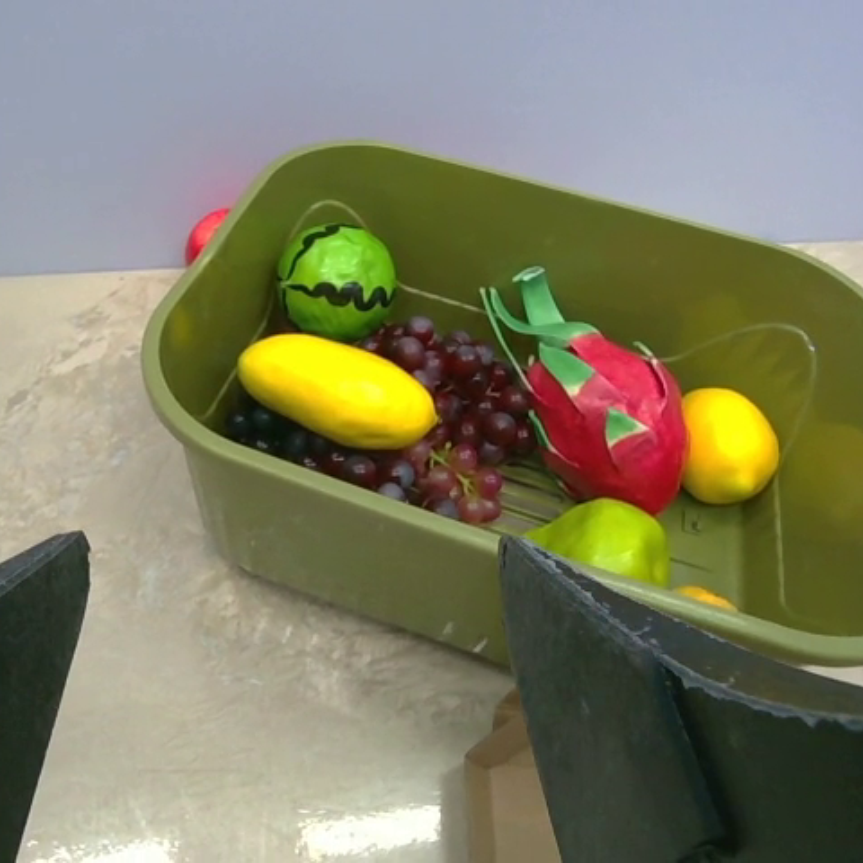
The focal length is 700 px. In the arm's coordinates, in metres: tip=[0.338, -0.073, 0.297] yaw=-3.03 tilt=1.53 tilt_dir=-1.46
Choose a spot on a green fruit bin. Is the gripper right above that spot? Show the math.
Green fruit bin: pixel (739, 313)
Spot straight below the gripper: (283, 825)
Error right in the image ≈ 0.289 m
Error up in the image ≈ 0.277 m
Image right, in the arm's axes = (cos(yaw), sin(yaw)) = (cos(-3.03), sin(-3.03)) = (-0.994, -0.111)
Image up, in the arm's axes = (-sin(yaw), cos(yaw)) = (0.111, -0.994)
Move = error right × image right + error up × image up = 0.289 × (-0.994, -0.111) + 0.277 × (0.111, -0.994) = (-0.257, -0.307) m
New position = tip + move = (0.338, -0.073) + (-0.257, -0.307) = (0.081, -0.380) m
Distance to move = √((-0.257)² + (-0.307)²) = 0.400 m
Lined up (within 0.02 m)? 0.400 ≥ 0.02, so no
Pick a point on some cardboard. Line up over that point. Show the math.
Cardboard: pixel (511, 831)
Spot straight below the gripper: (283, 825)
Error right in the image ≈ 0.121 m
Error up in the image ≈ -0.003 m
Image right, in the arm's axes = (cos(yaw), sin(yaw)) = (cos(-3.03), sin(-3.03)) = (-0.994, -0.111)
Image up, in the arm's axes = (-sin(yaw), cos(yaw)) = (0.111, -0.994)
Move = error right × image right + error up × image up = 0.121 × (-0.994, -0.111) + (-0.003) × (0.111, -0.994) = (-0.121, -0.010) m
New position = tip + move = (0.338, -0.073) + (-0.121, -0.010) = (0.217, -0.083) m
Distance to move = √((-0.121)² + (-0.010)²) = 0.121 m
Lined up to begin with (within 0.02 m)? 0.121 ≥ 0.02, so no
